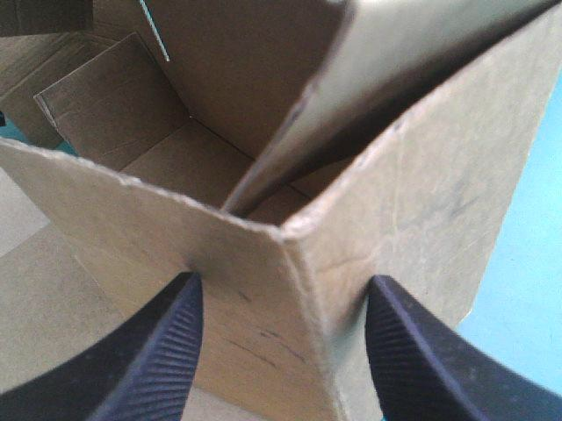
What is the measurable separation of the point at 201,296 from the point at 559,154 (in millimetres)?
323

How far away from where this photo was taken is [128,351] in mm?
79

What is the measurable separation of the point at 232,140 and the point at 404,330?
288 millimetres

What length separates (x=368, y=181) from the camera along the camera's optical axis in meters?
0.09

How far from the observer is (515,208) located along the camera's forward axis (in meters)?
0.31

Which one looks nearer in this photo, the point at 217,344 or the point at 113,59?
the point at 217,344

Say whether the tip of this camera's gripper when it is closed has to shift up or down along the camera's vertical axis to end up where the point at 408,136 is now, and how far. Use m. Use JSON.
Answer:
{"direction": "up", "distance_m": 0.044}

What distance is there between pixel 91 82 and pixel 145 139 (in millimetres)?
67

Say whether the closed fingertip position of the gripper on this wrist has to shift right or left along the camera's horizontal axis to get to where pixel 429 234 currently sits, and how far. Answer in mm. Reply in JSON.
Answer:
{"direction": "right", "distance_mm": 47}

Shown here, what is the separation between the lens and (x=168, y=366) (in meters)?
0.09

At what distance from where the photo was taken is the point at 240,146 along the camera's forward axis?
14.05 inches

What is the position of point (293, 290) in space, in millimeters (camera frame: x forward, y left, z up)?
(96, -3, -22)

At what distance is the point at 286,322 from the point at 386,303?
0.03 m

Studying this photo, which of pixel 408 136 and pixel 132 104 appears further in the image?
pixel 132 104

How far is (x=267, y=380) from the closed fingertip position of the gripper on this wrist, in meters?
0.07

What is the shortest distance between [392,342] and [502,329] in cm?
20.2

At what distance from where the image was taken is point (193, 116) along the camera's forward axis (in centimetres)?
39.1

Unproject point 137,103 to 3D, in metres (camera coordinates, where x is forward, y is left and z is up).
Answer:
(0.369, 0.121, 0.074)

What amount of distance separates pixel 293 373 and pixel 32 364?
0.769 feet

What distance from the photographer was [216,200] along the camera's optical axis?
34.5 cm

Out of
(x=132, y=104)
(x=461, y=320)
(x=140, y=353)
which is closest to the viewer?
(x=140, y=353)

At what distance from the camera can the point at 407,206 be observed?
116 mm

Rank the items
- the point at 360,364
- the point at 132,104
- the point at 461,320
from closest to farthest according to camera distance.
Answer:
the point at 360,364
the point at 461,320
the point at 132,104

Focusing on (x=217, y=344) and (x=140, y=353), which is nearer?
(x=140, y=353)

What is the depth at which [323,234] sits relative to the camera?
0.09m

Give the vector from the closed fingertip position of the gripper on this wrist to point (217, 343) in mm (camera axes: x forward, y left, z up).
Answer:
(49, 26, -28)

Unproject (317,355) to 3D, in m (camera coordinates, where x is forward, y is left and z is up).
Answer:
(0.119, -0.010, -0.045)
